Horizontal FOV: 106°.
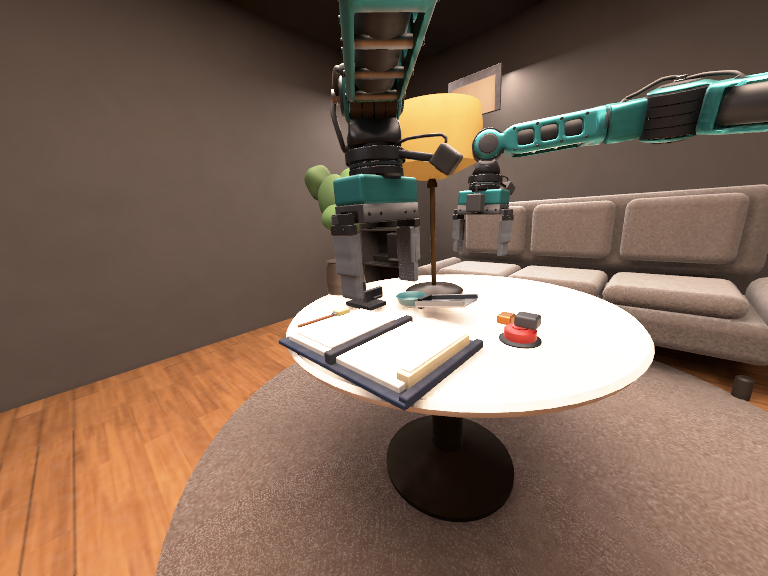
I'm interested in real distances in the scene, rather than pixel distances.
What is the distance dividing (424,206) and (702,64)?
2.339m

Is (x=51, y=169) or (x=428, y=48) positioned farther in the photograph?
(x=428, y=48)

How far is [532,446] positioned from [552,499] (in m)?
0.265

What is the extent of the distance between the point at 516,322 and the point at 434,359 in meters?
0.301

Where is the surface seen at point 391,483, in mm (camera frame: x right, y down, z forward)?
(32, 831, 1231)

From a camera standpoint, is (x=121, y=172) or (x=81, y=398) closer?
(x=81, y=398)

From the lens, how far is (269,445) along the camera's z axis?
1.481 metres

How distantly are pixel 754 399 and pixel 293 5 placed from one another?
4416mm

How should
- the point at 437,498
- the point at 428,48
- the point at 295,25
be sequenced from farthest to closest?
the point at 428,48 > the point at 295,25 > the point at 437,498

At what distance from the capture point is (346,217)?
0.991 feet

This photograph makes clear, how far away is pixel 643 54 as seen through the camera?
7.939 feet

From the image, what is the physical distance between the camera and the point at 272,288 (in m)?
3.181

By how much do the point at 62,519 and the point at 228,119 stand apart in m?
2.904

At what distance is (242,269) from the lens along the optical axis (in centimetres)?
292.4

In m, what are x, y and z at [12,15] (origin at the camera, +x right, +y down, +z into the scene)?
(-2.253, -1.652, 1.756)

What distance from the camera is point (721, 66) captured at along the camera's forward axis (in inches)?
85.26

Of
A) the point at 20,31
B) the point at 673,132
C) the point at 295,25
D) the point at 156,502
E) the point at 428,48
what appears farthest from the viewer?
the point at 428,48

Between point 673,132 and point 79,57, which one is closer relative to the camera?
point 673,132

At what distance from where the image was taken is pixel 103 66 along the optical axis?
6.742 ft

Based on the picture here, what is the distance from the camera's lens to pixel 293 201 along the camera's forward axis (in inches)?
127.17

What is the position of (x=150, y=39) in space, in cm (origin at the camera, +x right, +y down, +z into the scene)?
(-178.5, -190.0, 221.4)

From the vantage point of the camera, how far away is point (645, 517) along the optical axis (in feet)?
3.406

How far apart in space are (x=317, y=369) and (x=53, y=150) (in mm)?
2625
